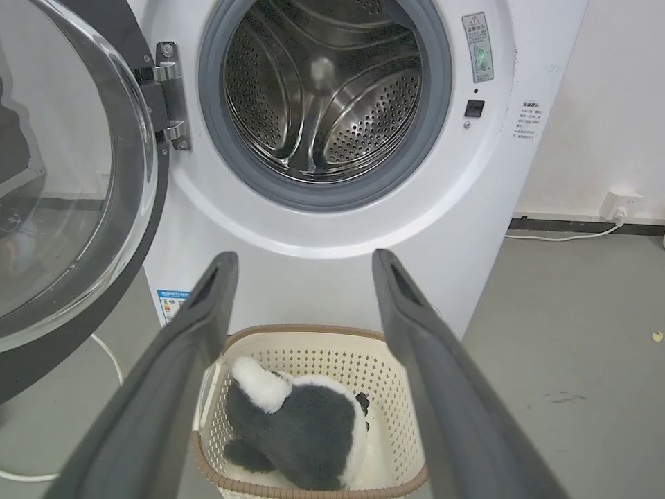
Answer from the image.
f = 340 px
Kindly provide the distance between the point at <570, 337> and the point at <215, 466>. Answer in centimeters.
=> About 77.5 cm.
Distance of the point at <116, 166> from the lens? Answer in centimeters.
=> 35.1 cm.
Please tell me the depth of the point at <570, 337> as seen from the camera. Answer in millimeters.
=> It's roughly 784 mm from the lens.
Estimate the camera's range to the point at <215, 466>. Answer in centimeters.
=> It's roughly 45.6 cm from the lens.
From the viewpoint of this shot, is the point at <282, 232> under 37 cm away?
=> No.
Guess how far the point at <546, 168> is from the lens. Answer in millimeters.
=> It's about 1057 mm away.
